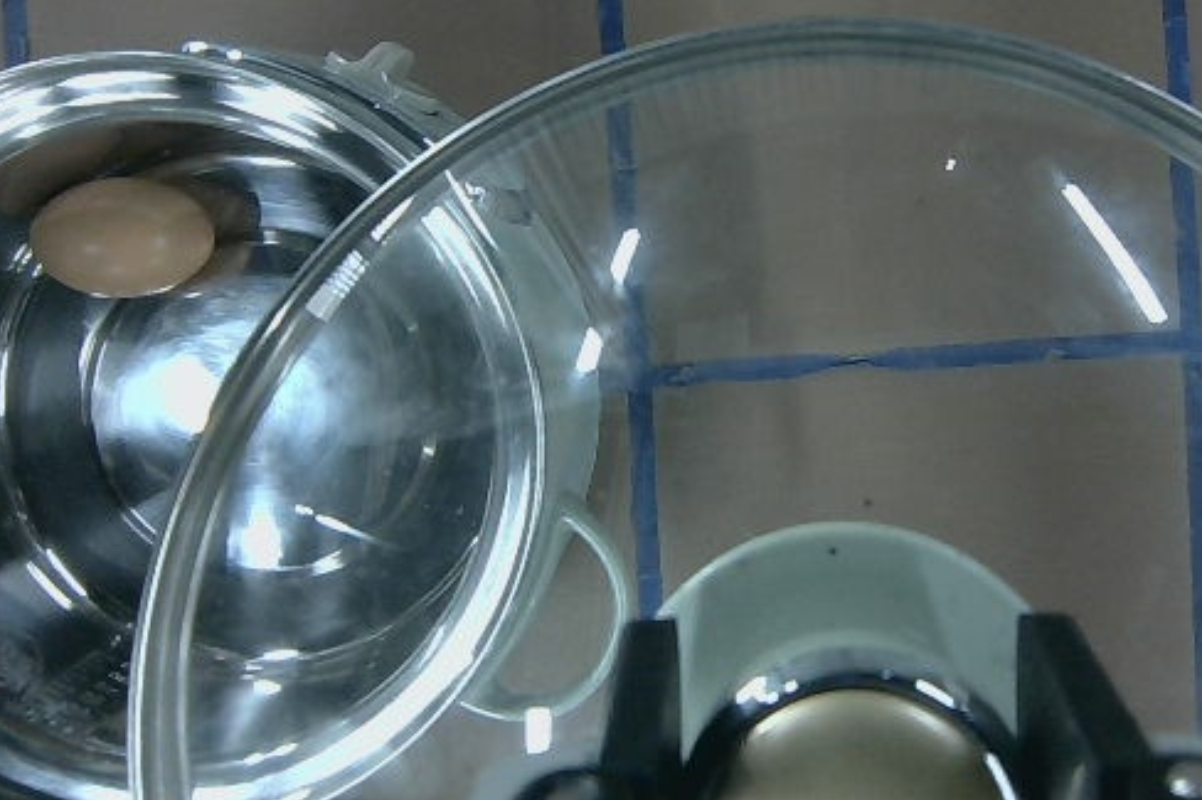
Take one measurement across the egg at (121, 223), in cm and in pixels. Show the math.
Real span ~ 4.1 cm
Edges: (121, 178), (121, 296)
Apparent span = 296 - 178 = 118 px
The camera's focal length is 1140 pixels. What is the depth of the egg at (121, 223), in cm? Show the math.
Depth = focal length * real span / apparent span = 1140 * 4.1 / 118 = 39.6 cm
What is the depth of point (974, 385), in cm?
47.8
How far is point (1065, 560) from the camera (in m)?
0.482
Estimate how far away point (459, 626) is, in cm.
34.1
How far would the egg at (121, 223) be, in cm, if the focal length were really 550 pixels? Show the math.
Depth = focal length * real span / apparent span = 550 * 4.1 / 118 = 19.1 cm
